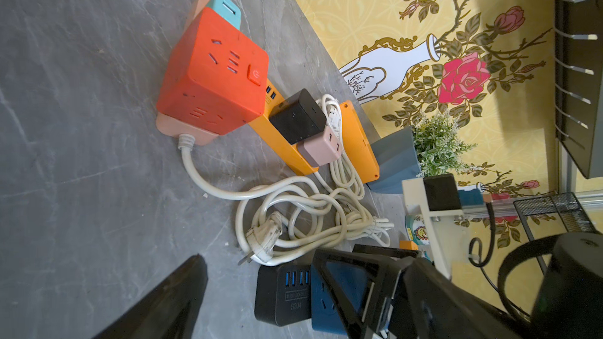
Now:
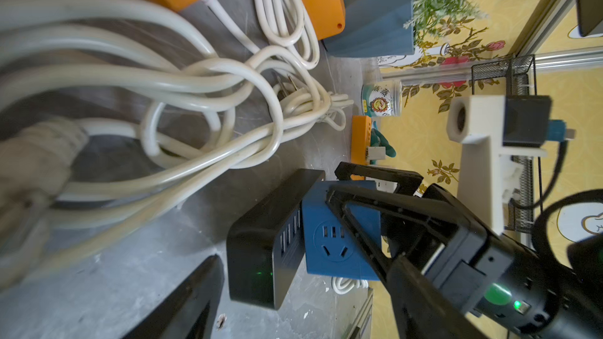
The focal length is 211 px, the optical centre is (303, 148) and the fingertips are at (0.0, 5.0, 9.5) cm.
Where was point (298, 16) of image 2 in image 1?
[351, 173]
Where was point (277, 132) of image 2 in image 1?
[343, 230]
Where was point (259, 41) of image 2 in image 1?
[332, 187]
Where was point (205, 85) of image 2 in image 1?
[315, 203]
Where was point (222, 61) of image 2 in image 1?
[321, 194]
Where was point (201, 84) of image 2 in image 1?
[314, 203]
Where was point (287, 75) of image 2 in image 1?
[346, 203]
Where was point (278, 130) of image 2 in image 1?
[343, 229]
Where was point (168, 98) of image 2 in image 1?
[302, 206]
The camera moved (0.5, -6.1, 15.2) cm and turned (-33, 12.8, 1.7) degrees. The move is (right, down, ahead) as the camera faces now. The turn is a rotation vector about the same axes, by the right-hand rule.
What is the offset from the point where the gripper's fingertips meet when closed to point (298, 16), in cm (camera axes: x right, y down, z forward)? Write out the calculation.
In image 1: (351, 173)
Lens distortion: small, but non-square pixels can throw off triangulation
Depth ≈ 19.2 cm
Right of the camera ≈ -0.4 cm
Down from the camera ≈ -11.3 cm
Offset = (right, down, depth) - fingertips = (-0.4, -11.3, 19.2) - (0.0, 5.0, 9.5) = (-0.4, -16.3, 9.7) cm
Between the fingers? no
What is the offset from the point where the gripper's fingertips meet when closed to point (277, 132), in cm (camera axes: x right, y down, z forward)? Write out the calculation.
In image 1: (343, 230)
Lens distortion: small, but non-square pixels can throw off triangulation
Depth ≈ 14.4 cm
Right of the camera = (x - centre x) * depth / focal length = (277 - 303) * 14.4 / 211 = -1.8 cm
Down from the camera = (y - centre y) * depth / focal length = (132 - 148) * 14.4 / 211 = -1.1 cm
Offset = (right, down, depth) - fingertips = (-1.8, -1.1, 14.4) - (0.0, 5.0, 9.5) = (-1.8, -6.1, 4.9) cm
Between the fingers? no
